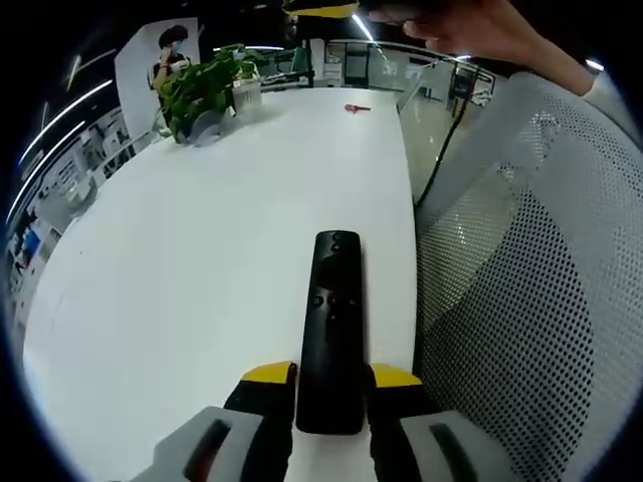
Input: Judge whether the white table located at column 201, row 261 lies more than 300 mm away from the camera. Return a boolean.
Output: false
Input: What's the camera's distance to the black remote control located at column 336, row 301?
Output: roughly 124 mm
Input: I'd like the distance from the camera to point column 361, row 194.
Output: roughly 241 mm
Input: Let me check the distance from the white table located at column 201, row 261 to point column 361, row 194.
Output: roughly 191 mm
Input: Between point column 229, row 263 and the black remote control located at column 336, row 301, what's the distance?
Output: roughly 114 mm
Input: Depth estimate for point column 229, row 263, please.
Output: roughly 180 mm
